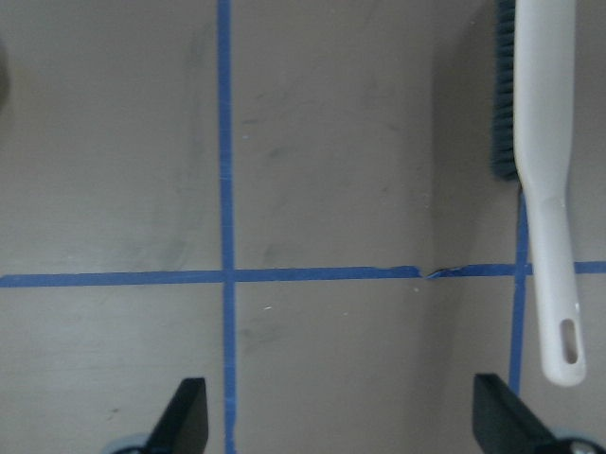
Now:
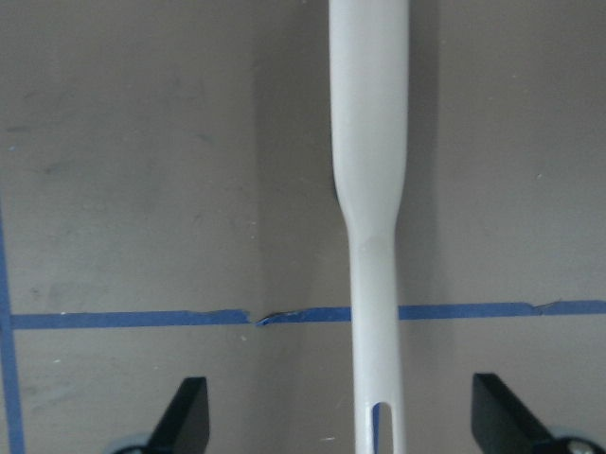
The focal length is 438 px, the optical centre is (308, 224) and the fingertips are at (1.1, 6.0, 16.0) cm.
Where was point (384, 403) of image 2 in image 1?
[569, 319]
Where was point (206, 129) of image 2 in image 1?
[394, 121]
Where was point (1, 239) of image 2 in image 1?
[232, 208]
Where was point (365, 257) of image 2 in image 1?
[545, 212]
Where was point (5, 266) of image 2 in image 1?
[233, 230]
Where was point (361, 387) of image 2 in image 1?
[548, 308]
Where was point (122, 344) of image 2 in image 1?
[320, 294]
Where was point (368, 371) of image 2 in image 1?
[555, 296]
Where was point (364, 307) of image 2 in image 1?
[547, 249]
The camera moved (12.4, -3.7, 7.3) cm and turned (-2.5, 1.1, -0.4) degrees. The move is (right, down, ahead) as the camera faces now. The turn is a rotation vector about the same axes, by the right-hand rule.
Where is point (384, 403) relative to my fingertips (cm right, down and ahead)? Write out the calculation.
Match in image 1: (569, 319)
Lens distortion: small
Corrected for the turn = (569, 319) rotated by (2.5, -1.1, 0.4) degrees = (555, 300)
Parallax in x = 555 - 384 = 171 px
Pixels from centre = 555 - 308 = 247 px
Depth = (focal length * move right - pixels from centre * move ahead) / parallax = (438 * 12.4 - 247 * 7.3) / 171 = (5431.2 - 1803.1) / 171 = 3628.1 / 171 = 21.2 cm
Right of the camera = (x - centre x) * depth / focal length = (384 - 308) * 21.2 / 438 = 3.7 cm
Down from the camera = (y - centre y) * depth / focal length = (403 - 224) * 21.2 / 438 = 8.7 cm
Offset = (right, down, depth) - fingertips = (3.7, 8.7, 21.2) - (1.1, 6.0, 16.0) = (2.6, 2.7, 5.2) cm
If I closed now, would that point be between the fingertips? no
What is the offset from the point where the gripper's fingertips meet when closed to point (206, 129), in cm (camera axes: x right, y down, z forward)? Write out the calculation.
Match in image 1: (394, 121)
Lens distortion: small
Corrected for the turn = (394, 121) rotated by (2.5, -1.1, 0.4) degrees = (387, 102)
Parallax in x = 387 - 206 = 181 px
Pixels from centre = 387 - 308 = 79 px
Depth = (focal length * move right - pixels from centre * move ahead) / parallax = (438 * 12.4 - 79 * 7.3) / 181 = (5431.2 - 576.7) / 181 = 4854.5 / 181 = 26.8 cm
Right of the camera = (x - centre x) * depth / focal length = (206 - 308) * 26.8 / 438 = -6.2 cm
Down from the camera = (y - centre y) * depth / focal length = (129 - 224) * 26.8 / 438 = -5.8 cm
Offset = (right, down, depth) - fingertips = (-6.2, -5.8, 26.8) - (1.1, 6.0, 16.0) = (-7.3, -11.8, 10.8) cm
If I closed now, would that point be between the fingertips? no
